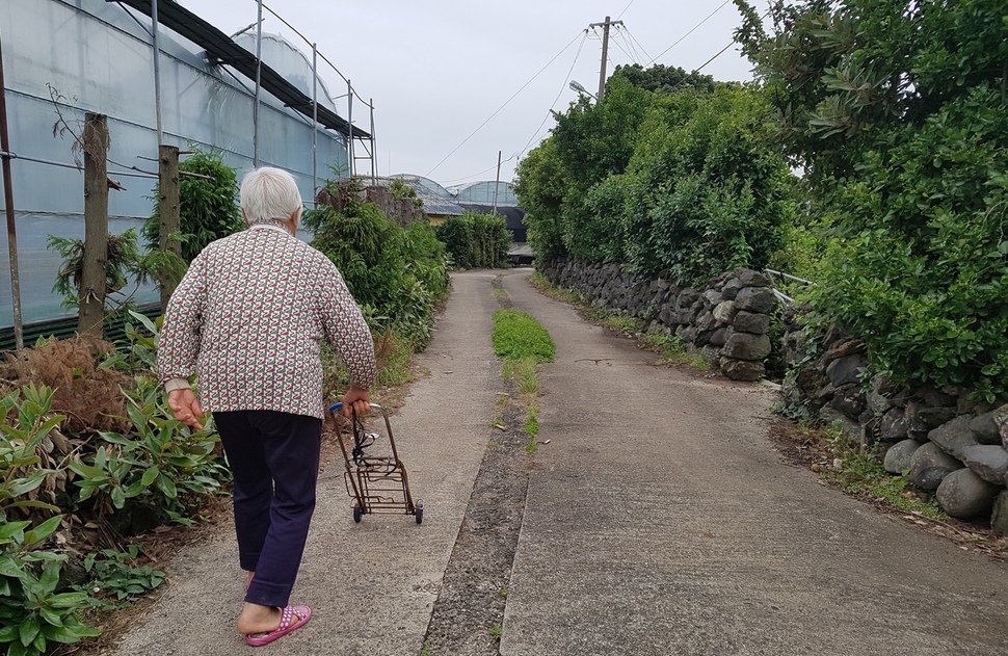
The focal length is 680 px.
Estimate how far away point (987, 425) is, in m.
3.682
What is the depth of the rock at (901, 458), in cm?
426.6
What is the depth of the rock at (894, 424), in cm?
442.2
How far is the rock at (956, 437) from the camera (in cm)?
387.8
